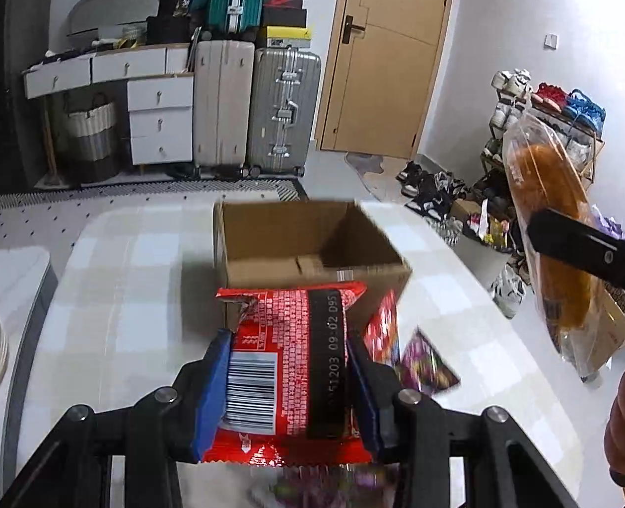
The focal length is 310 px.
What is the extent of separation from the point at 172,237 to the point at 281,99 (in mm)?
1474

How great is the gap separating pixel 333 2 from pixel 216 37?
0.976 meters

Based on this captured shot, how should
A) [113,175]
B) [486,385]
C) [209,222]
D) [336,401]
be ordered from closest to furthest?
1. [336,401]
2. [486,385]
3. [209,222]
4. [113,175]

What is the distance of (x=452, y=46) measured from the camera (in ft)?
7.469

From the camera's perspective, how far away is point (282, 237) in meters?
0.427

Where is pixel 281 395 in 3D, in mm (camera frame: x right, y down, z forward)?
(-11, 51, 101)

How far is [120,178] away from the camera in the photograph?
1791mm

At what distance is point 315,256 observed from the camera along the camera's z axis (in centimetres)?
45.7

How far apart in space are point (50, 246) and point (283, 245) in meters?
1.553

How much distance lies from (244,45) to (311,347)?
180.6cm

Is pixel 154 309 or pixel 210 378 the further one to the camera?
pixel 154 309

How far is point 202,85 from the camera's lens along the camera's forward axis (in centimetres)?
145.8

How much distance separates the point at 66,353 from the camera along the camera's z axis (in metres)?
0.275

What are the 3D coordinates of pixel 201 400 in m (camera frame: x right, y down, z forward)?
(-0.031, 0.041, 0.075)

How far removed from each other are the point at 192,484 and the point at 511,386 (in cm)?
42.0

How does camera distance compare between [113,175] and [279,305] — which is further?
[113,175]

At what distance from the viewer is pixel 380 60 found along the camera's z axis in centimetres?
212.0

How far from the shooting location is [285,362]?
108 mm

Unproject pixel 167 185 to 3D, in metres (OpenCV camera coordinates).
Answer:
(-0.952, -0.456, 1.826)

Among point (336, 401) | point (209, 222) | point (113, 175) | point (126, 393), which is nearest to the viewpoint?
point (336, 401)

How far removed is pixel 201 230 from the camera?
1.705 ft

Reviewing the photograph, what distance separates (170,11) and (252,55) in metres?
0.669

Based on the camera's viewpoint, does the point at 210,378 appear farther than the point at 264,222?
No
